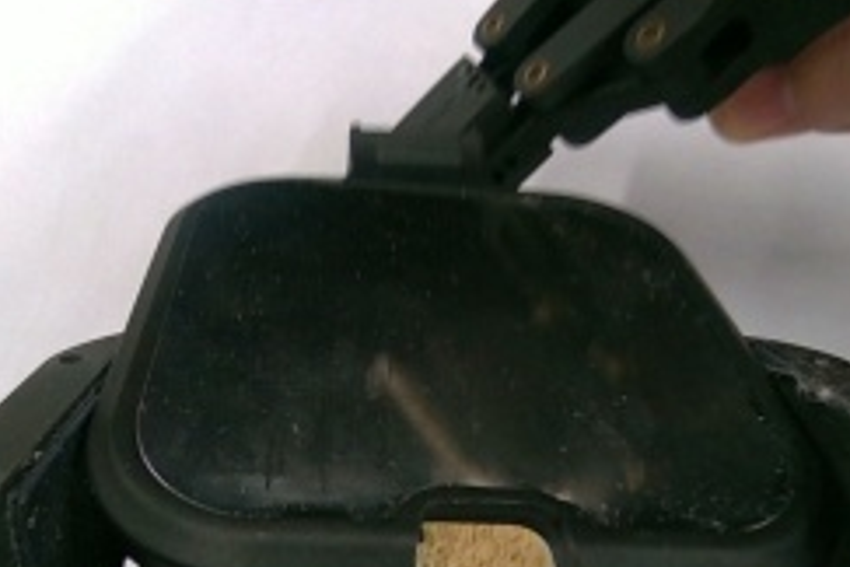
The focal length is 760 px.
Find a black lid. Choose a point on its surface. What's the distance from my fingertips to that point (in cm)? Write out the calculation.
Where the fingertips would meet: pixel (428, 381), depth ≈ 11.2 cm
Black lid: pixel (414, 355), depth ≈ 8.6 cm
Forward = object depth − fingertip depth = 8.6 − 11.2 = -2.6 cm
Right of the fingertips ≈ -0.4 cm
Down from the fingertips ≈ -0.3 cm
Straight-line distance = √(forward² + right² + down²) = √((-2.6)² + (-0.4)² + (-0.3)²) = 2.6 cm
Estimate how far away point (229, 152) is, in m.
0.244
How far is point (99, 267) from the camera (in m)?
0.216
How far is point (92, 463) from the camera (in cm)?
7.6
